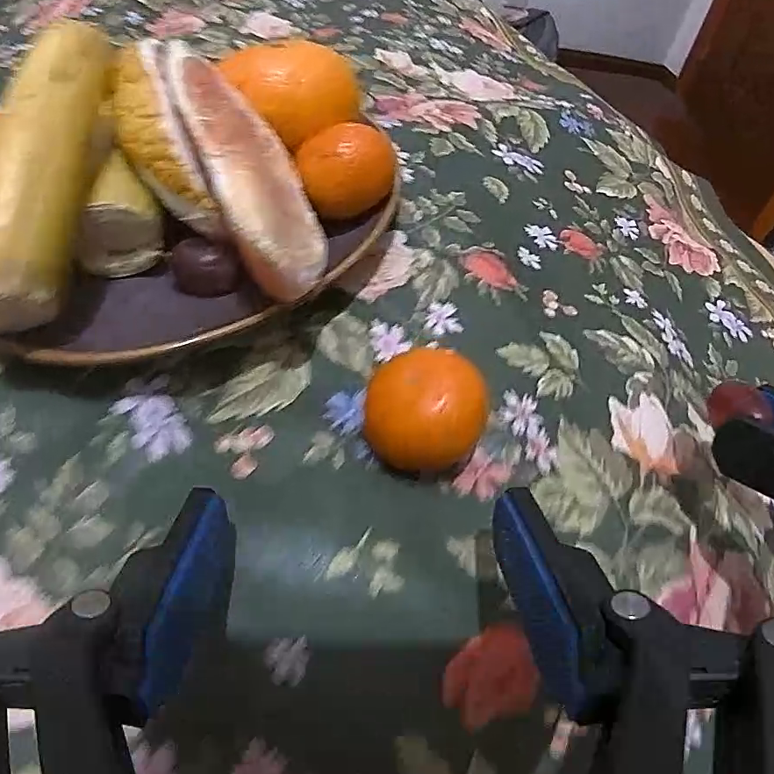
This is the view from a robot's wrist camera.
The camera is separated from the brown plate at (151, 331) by 15 cm.
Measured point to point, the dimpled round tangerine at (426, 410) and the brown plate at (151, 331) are 8 cm apart.
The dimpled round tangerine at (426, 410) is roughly 3 cm across.
